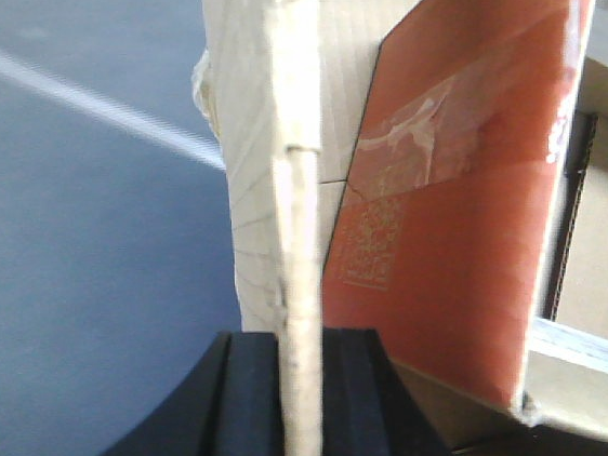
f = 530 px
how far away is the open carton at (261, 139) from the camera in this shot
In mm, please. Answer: It's about 94 mm away.
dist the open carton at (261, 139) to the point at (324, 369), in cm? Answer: Close to 4.1 cm.
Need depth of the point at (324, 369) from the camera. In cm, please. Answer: Roughly 9.0 cm.
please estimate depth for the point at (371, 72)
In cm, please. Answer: It's about 28.6 cm away.
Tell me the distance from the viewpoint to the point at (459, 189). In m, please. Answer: Around 0.159 m.
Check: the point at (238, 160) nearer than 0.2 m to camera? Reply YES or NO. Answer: YES
